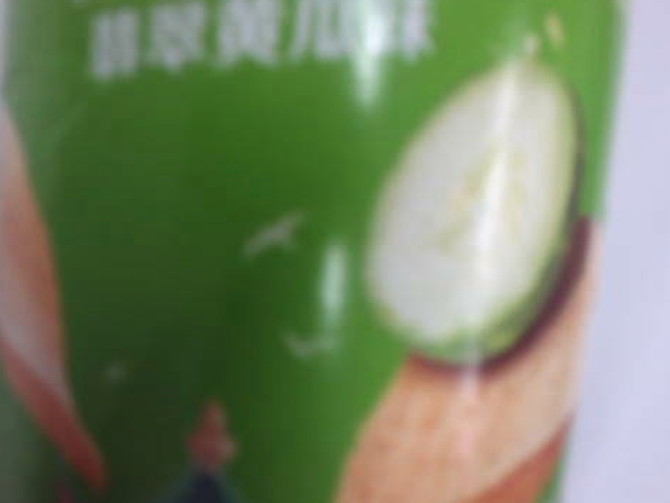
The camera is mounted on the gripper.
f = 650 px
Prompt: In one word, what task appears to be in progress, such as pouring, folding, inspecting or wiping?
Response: Inspecting

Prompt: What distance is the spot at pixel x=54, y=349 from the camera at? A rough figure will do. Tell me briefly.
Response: About 6 cm from the camera.

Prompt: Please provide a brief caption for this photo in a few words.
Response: Blurry close-up of green snack packaging

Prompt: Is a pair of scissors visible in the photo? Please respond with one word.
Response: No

